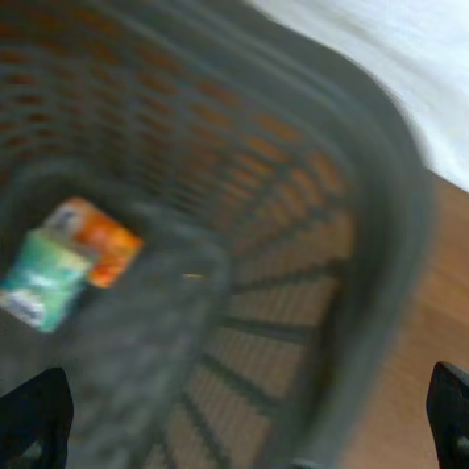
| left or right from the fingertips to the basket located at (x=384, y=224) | Right. |
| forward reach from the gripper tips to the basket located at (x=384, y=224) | 9.5 centimeters. |
